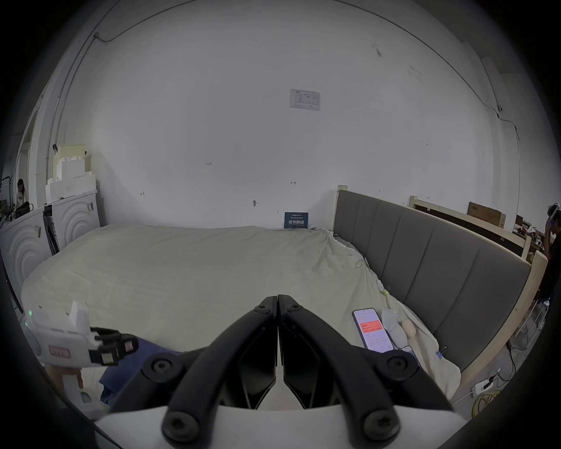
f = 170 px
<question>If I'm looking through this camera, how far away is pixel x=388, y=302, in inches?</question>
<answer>16.9</answer>
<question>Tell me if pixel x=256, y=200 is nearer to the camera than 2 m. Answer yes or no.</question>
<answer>Yes.</answer>
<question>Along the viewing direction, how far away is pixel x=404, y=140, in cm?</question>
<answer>108.4</answer>
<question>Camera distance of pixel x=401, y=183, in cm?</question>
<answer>120.3</answer>
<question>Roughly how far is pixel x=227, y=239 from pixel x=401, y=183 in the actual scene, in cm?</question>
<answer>148.5</answer>
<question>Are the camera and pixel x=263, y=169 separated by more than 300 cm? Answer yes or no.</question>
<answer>No.</answer>
